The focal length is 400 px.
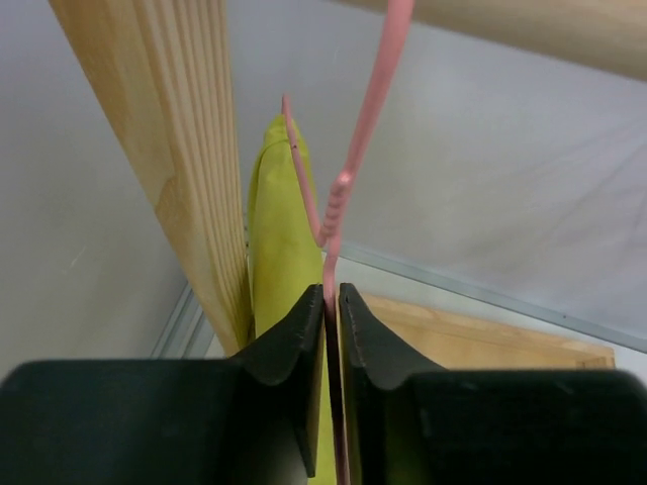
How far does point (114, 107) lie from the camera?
8.9 centimetres

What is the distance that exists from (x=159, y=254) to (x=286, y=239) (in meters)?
0.324

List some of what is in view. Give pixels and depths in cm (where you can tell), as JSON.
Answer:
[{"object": "trousers", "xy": [276, 236], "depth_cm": 25.1}, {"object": "hanger", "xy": [370, 101]}]

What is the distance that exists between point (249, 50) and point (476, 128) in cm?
25.5

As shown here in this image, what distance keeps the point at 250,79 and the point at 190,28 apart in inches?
15.03

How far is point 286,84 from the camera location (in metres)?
0.436

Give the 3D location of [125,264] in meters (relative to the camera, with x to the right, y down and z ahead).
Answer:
(-0.223, 0.023, 0.431)

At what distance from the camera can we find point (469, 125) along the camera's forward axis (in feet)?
1.376

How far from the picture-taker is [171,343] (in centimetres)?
59.1

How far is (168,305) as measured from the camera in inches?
23.61

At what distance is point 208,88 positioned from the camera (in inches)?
4.45

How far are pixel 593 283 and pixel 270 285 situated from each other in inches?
22.30

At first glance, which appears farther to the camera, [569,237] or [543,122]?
[569,237]

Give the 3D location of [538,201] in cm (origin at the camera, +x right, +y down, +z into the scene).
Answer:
(26.0, -5.2, 48.6)

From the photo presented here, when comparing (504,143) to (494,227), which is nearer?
(504,143)

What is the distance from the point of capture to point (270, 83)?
44.0 centimetres

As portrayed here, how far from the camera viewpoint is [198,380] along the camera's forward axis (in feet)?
0.108

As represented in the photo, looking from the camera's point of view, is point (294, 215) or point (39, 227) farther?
point (39, 227)
